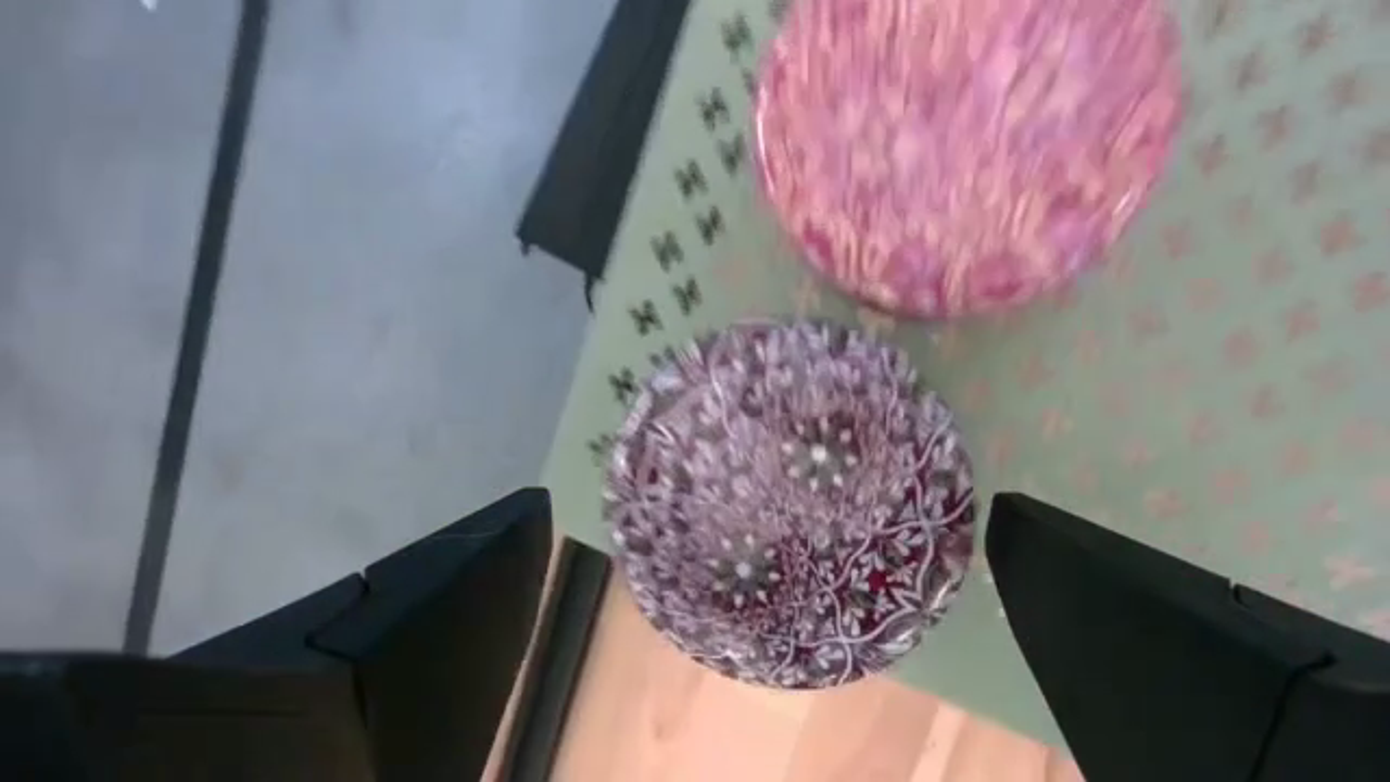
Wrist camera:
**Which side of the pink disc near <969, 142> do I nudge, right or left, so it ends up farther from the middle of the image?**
Left.

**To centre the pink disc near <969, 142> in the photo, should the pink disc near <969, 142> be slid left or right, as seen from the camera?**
Left.

